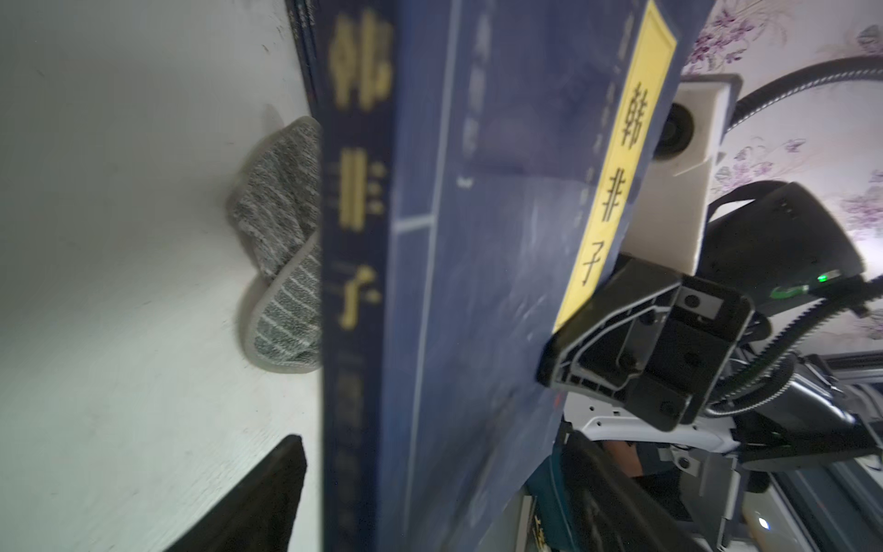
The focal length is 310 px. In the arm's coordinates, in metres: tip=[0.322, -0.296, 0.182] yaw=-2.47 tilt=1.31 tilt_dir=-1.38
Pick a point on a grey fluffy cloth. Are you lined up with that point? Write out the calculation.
Grey fluffy cloth: at (274, 213)
Going straight down, the gripper lands at: (158, 462)
Offset right in the picture ~ 0.013 m
Offset up in the picture ~ 0.177 m
Picture right, in the arm's axes = (cos(yaw), sin(yaw)) = (cos(-2.47), sin(-2.47)) = (-0.783, -0.622)
Picture up, in the arm's axes = (-sin(yaw), cos(yaw)) = (0.622, -0.783)
Move = offset right * picture right + offset up * picture up = 0.013 * (-0.783, -0.622) + 0.177 * (0.622, -0.783) = (0.100, -0.147) m
New position = tip + move = (0.322, -0.296) + (0.100, -0.147) = (0.422, -0.443) m
Length of the move = sqrt(0.100**2 + (-0.147)**2) = 0.178 m
Lined up (within 0.02 m)? 0.178 >= 0.02, so no
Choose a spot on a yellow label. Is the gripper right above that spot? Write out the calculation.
Yellow label: at (654, 47)
Going straight down, the gripper lands at: (158, 462)
Offset right in the picture ~ -0.029 m (as if seen from straight overhead; perspective puts the point's pixel right of the landing spot)
Offset up in the picture ~ 0.082 m
Picture right, in the arm's axes = (cos(yaw), sin(yaw)) = (cos(-2.47), sin(-2.47)) = (-0.783, -0.622)
Picture up, in the arm's axes = (-sin(yaw), cos(yaw)) = (0.622, -0.783)
Move = offset right * picture right + offset up * picture up = -0.029 * (-0.783, -0.622) + 0.082 * (0.622, -0.783) = (0.074, -0.046) m
New position = tip + move = (0.322, -0.296) + (0.074, -0.046) = (0.396, -0.342) m
Length of the move = sqrt(0.074**2 + (-0.046)**2) = 0.087 m
Lined up (within 0.02 m)? 0.087 >= 0.02, so no
